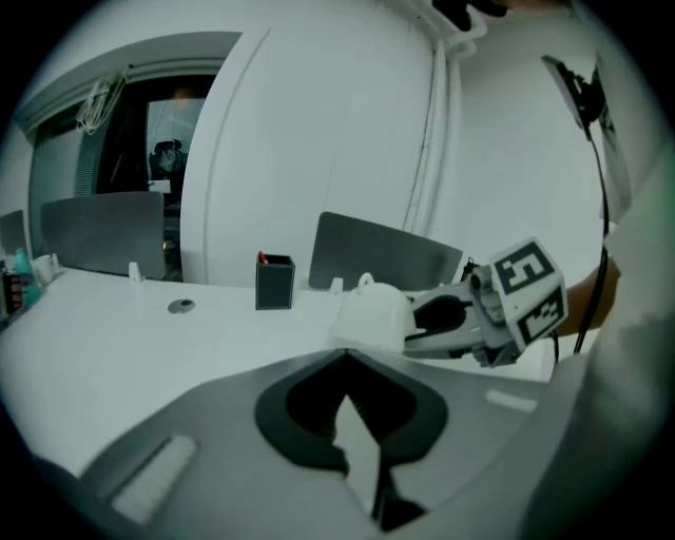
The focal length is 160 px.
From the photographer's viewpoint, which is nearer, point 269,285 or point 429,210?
point 269,285

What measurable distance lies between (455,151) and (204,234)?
55.04 inches

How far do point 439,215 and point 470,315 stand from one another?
0.928 meters

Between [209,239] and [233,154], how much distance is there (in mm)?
324

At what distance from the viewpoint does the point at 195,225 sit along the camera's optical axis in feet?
1.434

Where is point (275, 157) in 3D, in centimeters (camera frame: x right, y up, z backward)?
(-23.8, 41.8, -49.6)

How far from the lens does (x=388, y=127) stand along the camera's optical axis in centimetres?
61.8

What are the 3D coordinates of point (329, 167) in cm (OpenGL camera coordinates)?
(-4.3, 42.6, -59.1)

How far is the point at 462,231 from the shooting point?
29.97 inches

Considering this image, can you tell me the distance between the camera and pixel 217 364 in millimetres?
191

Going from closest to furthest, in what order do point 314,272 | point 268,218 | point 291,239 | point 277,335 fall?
point 277,335
point 314,272
point 268,218
point 291,239

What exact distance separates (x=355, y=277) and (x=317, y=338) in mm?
264

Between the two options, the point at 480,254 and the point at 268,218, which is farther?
the point at 480,254

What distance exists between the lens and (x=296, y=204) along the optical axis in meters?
0.595

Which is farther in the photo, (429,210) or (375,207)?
(429,210)

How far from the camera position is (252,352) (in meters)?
0.235

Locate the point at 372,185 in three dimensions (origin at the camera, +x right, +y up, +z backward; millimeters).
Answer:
(157, 407, -702)

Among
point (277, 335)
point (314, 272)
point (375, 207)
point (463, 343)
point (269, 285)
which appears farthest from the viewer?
point (375, 207)

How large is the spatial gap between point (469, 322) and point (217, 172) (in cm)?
75.3

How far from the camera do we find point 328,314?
1.307 feet

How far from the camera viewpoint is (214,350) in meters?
0.211

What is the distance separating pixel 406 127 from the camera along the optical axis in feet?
2.137

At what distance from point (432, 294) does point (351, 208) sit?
59.8 cm
